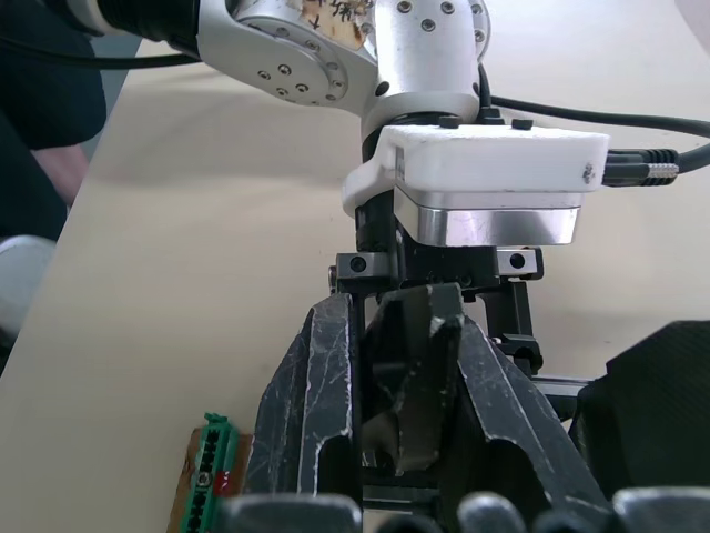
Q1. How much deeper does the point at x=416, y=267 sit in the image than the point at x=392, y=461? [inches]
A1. ~2.2 in

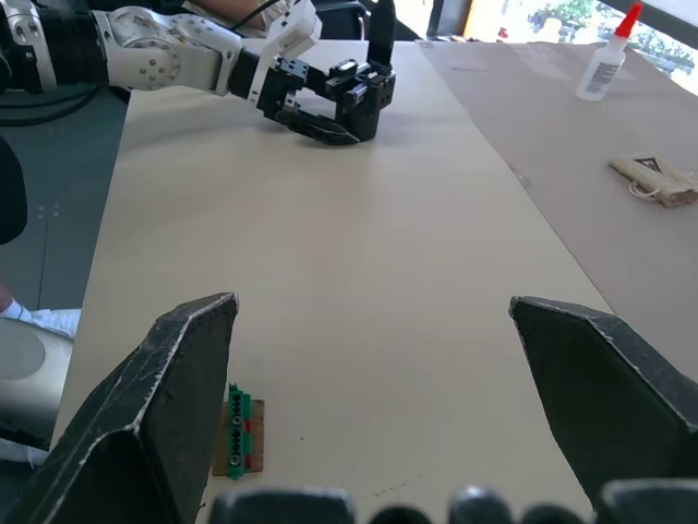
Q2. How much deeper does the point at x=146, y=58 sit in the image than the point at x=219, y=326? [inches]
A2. ~10.5 in

